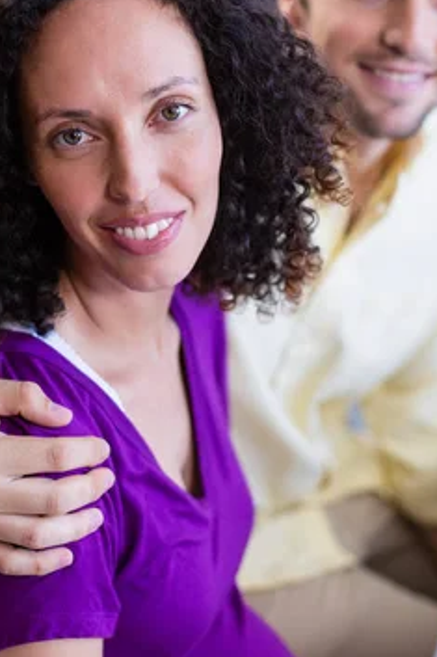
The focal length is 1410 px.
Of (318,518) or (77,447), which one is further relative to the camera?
(318,518)

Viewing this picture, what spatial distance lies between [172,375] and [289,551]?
399mm

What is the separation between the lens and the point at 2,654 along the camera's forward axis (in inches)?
31.7

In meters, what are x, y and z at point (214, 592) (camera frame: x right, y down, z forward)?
(0.00, 0.18, 0.97)

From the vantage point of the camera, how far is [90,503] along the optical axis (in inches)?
33.4

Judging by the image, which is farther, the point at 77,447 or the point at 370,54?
the point at 370,54

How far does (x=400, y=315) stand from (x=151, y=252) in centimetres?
53

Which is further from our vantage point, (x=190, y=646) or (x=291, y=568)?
(x=291, y=568)

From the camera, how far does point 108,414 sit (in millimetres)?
888

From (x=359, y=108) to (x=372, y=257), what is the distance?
0.46 feet

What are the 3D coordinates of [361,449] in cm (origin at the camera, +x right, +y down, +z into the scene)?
(15, 12, 147)

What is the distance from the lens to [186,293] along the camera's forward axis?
3.50ft

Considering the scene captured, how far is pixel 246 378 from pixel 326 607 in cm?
23

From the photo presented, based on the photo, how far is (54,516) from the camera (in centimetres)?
81

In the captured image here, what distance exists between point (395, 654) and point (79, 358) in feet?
1.78

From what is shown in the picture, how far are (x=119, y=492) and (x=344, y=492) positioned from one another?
1.97 ft

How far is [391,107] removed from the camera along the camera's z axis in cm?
128

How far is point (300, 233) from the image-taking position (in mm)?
1037

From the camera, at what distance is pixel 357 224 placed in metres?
1.34

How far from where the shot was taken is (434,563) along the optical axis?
1.43 meters

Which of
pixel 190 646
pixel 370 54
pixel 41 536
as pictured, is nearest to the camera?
pixel 41 536

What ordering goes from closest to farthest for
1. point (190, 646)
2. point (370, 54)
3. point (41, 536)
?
point (41, 536) → point (190, 646) → point (370, 54)

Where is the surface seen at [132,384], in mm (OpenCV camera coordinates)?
(-59, 38, 966)
